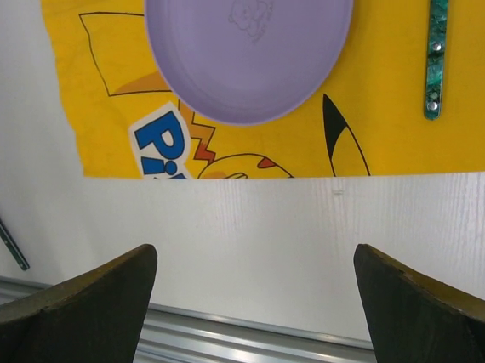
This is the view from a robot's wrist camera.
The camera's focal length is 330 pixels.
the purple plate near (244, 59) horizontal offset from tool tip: 13mm to the left
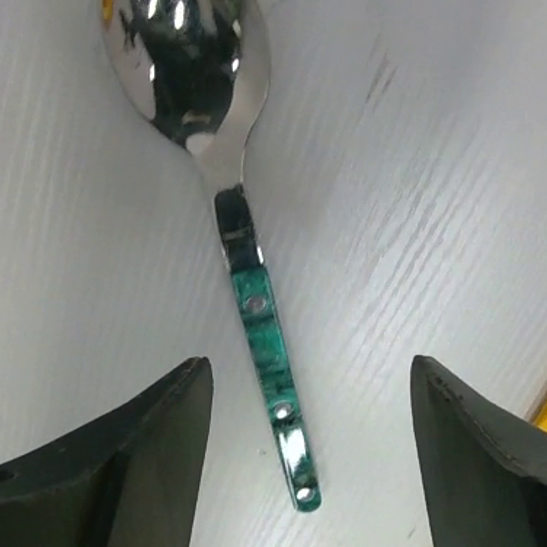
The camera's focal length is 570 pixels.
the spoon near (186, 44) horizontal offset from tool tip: 31mm to the left
